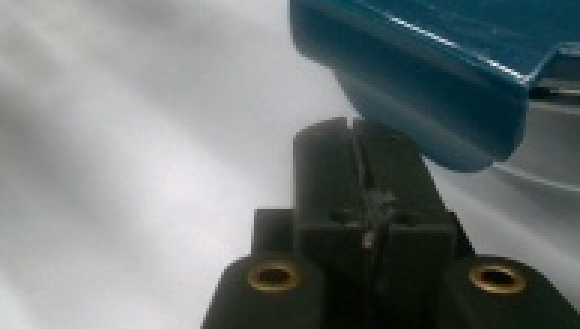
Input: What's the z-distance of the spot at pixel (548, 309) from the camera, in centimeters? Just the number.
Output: 6.7
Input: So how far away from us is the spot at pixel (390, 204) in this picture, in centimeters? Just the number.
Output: 8.1
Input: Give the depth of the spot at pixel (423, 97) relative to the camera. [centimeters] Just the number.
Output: 9.7
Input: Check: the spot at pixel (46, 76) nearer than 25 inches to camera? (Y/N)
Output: Y.
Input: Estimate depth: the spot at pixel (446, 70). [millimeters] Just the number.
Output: 92
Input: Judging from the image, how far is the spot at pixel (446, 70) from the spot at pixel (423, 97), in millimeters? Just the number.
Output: 7
